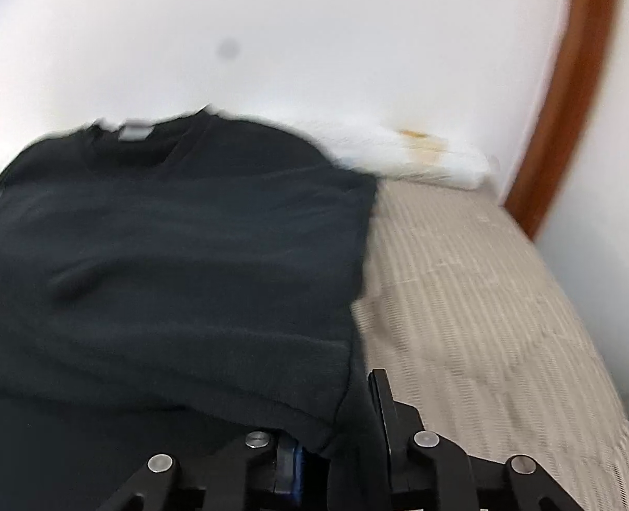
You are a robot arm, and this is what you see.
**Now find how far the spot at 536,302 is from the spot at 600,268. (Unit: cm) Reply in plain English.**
About 14.8 centimeters apart.

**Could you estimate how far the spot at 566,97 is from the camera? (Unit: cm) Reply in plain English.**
Depth: 27.4 centimeters.

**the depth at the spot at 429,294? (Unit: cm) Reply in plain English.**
The camera is 21.3 centimeters from the spot at 429,294.

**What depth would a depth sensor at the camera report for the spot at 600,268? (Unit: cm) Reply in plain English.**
That's 25.8 centimeters.

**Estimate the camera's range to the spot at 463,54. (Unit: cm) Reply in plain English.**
29.9 centimeters, roughly.

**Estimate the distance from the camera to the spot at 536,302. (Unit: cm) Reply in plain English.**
It's 21.9 centimeters away.

